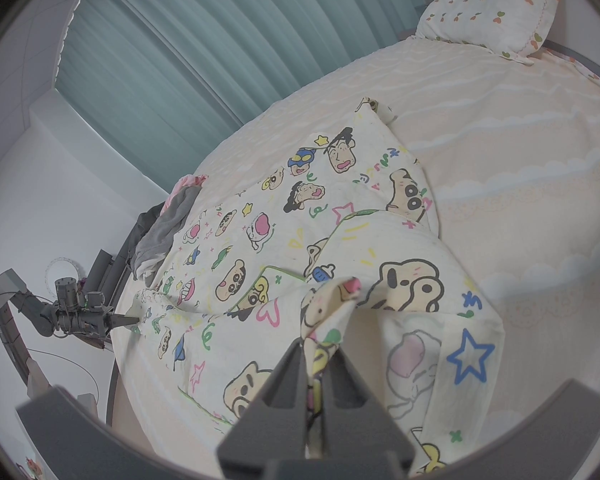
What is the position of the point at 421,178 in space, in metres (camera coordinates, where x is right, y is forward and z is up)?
(0.093, 0.121, 0.047)

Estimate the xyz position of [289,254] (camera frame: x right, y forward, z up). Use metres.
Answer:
(-0.010, 0.175, -0.014)

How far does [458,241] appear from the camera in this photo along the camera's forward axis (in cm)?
9.7

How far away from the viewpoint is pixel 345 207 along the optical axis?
15.0cm

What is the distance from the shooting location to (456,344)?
0.215ft

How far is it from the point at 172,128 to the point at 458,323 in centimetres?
223.0

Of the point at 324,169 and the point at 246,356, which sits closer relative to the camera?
the point at 246,356

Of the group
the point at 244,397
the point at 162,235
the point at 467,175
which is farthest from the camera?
the point at 162,235

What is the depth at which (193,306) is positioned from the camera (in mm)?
229

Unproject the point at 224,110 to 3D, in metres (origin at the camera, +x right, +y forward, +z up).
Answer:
(-0.639, 1.295, 1.072)

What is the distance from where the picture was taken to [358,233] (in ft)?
0.41

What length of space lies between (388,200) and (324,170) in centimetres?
9.3

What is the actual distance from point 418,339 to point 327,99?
1.783 feet

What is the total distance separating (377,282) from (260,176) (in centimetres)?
30.2

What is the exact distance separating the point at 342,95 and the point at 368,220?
417mm

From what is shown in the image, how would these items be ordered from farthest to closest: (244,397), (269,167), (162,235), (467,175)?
(162,235), (269,167), (467,175), (244,397)

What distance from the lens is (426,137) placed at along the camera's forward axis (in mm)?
158

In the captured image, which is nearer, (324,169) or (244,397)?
(244,397)

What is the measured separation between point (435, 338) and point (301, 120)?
0.48 meters

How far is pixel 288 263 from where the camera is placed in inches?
6.61

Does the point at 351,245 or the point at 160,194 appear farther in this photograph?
the point at 160,194

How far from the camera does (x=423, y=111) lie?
180 mm

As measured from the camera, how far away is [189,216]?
54.4 cm
